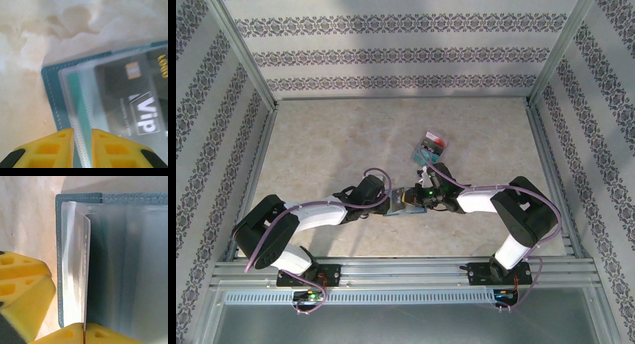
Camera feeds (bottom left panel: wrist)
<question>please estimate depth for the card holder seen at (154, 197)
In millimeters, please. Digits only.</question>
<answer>95</answer>
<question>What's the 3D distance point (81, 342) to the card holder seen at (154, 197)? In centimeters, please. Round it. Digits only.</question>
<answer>7</answer>
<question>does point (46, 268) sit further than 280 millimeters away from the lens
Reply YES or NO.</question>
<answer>NO</answer>
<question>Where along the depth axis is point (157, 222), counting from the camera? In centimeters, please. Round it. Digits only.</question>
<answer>10</answer>
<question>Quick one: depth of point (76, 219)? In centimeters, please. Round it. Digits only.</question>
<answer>14</answer>
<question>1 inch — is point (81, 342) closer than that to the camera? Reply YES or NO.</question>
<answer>NO</answer>
